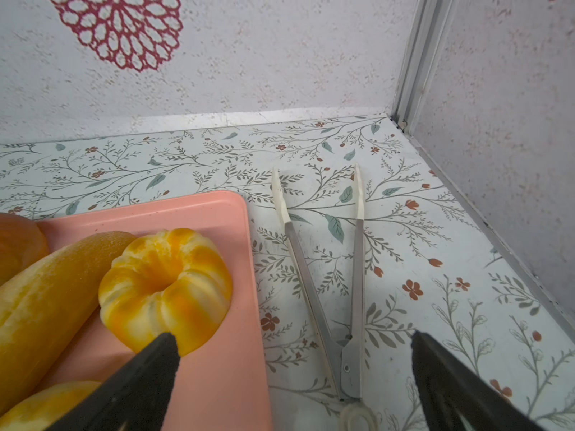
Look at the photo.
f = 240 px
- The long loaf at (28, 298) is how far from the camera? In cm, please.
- The long loaf at (28, 298) lies at roughly 16.8 cm from the camera.
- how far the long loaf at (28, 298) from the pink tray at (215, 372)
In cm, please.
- The long loaf at (28, 298) and the pink tray at (215, 372) are 13.2 cm apart.
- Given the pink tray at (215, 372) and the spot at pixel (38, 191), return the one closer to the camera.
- Of the spot at pixel (38, 191) and the pink tray at (215, 372), the one nearer the lens is the pink tray at (215, 372).
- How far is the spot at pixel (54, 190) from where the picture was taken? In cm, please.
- The spot at pixel (54, 190) sits 32.8 cm from the camera.
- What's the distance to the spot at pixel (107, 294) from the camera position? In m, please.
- The spot at pixel (107, 294) sits 0.173 m from the camera.
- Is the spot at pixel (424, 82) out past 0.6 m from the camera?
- No.
